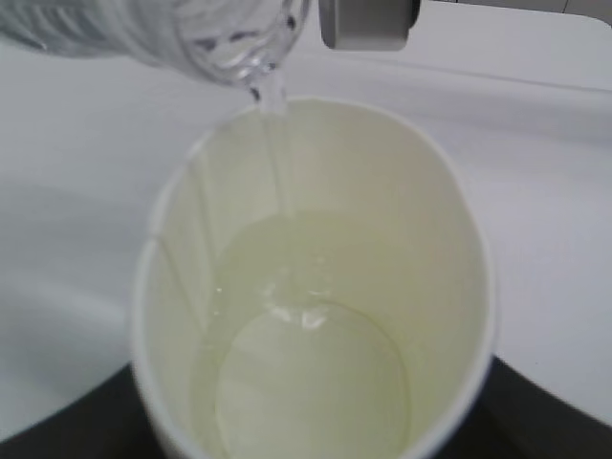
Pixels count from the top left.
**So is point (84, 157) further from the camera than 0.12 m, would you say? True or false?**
True

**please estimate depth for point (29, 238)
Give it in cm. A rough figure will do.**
25

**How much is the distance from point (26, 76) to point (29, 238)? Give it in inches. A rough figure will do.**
8

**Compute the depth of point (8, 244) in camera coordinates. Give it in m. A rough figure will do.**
0.25

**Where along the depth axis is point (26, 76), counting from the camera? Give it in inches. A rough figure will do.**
15

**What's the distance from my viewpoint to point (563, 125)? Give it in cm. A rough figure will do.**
33

